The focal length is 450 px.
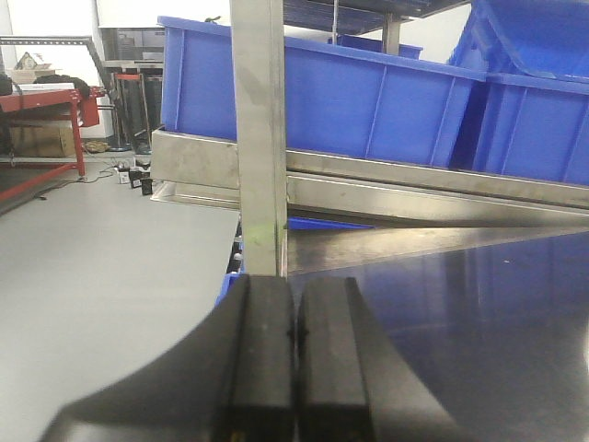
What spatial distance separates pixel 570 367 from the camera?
1.123 feet

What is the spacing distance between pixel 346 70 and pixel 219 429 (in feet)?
2.068

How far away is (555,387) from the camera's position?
324mm

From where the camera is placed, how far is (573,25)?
2.993ft

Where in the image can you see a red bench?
(46,101)

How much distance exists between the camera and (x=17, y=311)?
1757mm

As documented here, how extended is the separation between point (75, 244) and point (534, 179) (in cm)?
228.2

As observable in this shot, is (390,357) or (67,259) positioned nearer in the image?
(390,357)

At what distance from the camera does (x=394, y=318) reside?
1.234 feet

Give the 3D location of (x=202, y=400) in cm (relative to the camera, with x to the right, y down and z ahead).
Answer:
(-1.2, 2.9, 6.5)

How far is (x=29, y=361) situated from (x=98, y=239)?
41.60 inches

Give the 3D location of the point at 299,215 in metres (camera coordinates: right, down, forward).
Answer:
(0.020, 0.022, 0.636)

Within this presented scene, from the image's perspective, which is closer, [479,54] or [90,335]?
[479,54]

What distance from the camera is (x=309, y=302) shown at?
100 millimetres

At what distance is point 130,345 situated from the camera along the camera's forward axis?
5.059 ft

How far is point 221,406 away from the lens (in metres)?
0.065

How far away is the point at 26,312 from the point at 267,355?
197.6 centimetres

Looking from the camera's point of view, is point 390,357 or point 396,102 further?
point 396,102
